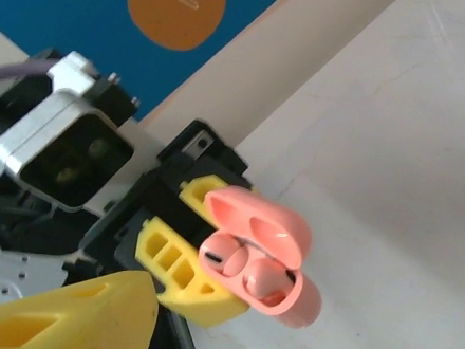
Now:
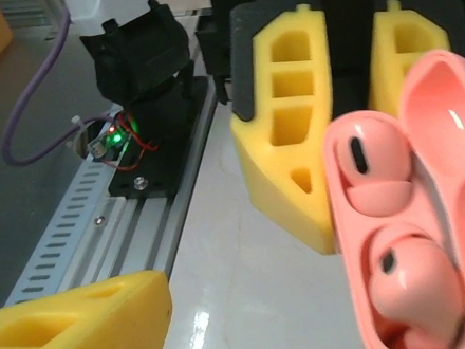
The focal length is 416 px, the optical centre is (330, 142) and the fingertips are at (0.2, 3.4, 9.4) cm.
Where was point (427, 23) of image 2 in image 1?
[204, 178]
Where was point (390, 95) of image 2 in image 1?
[213, 222]
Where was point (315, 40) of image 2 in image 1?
[163, 230]
